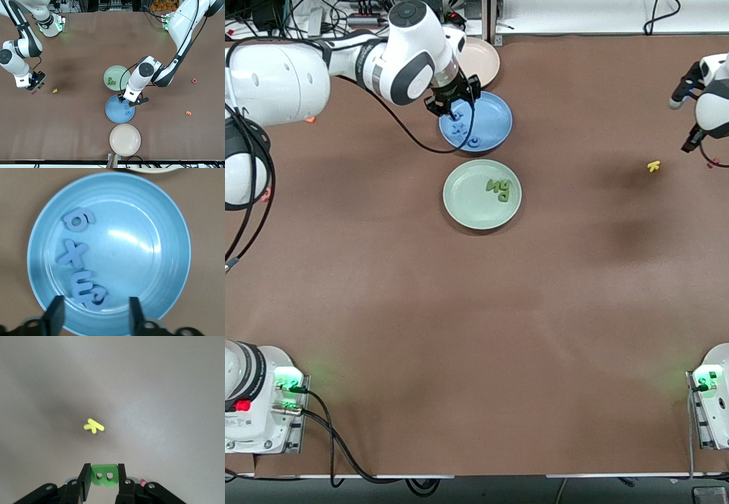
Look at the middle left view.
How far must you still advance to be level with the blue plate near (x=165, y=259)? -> 0.112 m.
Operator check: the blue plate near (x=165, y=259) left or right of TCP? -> Right.
